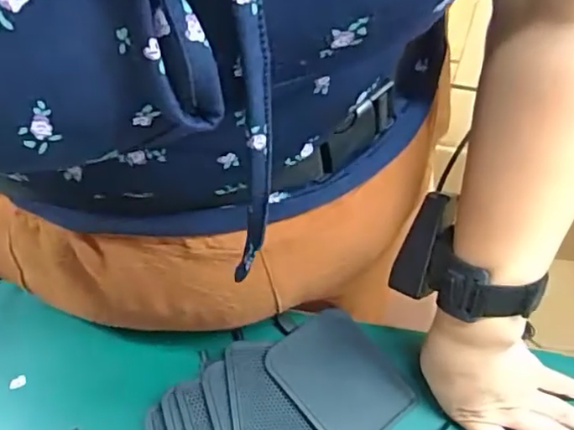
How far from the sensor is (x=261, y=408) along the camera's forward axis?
1.260 ft

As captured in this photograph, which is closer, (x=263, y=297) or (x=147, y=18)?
(x=147, y=18)

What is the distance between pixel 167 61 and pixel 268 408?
0.284 metres

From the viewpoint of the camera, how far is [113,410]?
0.410 m

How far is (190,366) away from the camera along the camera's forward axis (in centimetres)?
41.6

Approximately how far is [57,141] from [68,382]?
301 millimetres

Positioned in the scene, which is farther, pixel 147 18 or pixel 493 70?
pixel 493 70

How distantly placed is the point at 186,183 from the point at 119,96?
106mm

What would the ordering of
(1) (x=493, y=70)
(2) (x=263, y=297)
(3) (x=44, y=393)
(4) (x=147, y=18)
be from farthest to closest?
(3) (x=44, y=393) > (2) (x=263, y=297) > (1) (x=493, y=70) > (4) (x=147, y=18)

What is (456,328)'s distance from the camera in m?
0.339

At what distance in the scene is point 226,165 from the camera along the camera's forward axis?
26.5 centimetres

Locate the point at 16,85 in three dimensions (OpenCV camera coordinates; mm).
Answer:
(-70, -32, 159)

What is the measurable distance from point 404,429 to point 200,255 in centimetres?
20.6

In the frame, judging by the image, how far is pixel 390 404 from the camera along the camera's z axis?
1.334 ft

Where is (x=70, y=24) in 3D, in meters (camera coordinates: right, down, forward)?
(-0.054, -0.046, 0.155)

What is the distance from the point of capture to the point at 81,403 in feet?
1.356

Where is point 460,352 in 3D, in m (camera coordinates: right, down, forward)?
(0.106, 0.085, 0.339)

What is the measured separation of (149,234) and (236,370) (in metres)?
0.139

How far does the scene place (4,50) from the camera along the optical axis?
0.152 m

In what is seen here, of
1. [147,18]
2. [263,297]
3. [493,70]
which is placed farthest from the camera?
[263,297]

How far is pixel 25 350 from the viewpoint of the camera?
1.399ft

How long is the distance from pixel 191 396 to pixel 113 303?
0.083 meters

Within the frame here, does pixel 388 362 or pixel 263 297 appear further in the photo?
pixel 388 362
